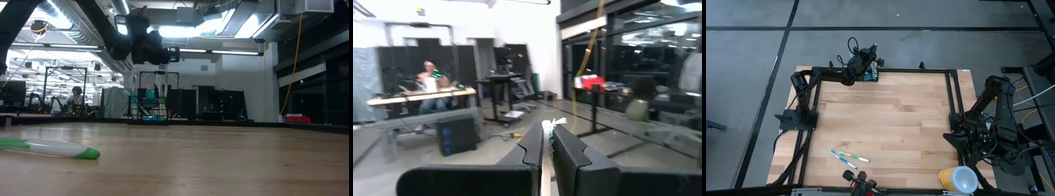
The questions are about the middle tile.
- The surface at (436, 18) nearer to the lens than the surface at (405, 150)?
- nope
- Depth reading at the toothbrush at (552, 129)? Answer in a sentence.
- In this image, the depth of the toothbrush at (552, 129) is roughly 0.10 m.
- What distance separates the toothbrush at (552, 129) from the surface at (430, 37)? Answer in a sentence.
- The toothbrush at (552, 129) and the surface at (430, 37) sit about 4.00 m from each other.
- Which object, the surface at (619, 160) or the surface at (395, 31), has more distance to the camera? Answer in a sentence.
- Of the surface at (619, 160) and the surface at (395, 31), the one with the larger depth is the surface at (395, 31).
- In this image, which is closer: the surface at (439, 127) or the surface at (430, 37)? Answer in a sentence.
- Of the surface at (439, 127) and the surface at (430, 37), the one in front from the camera's view is the surface at (439, 127).
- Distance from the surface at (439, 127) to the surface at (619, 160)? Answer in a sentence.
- Measured in 3D, the distance from the surface at (619, 160) to the surface at (439, 127) is 2.27 m.
